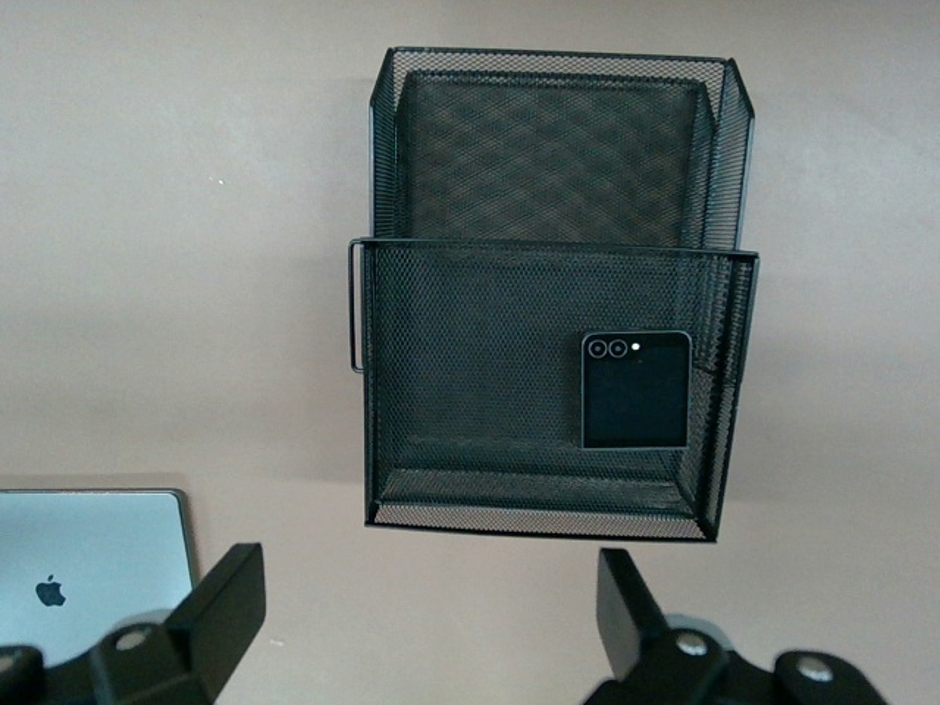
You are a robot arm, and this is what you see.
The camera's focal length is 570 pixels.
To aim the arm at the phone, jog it 120 mm to the right and 24 mm up.
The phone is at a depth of 376 mm.
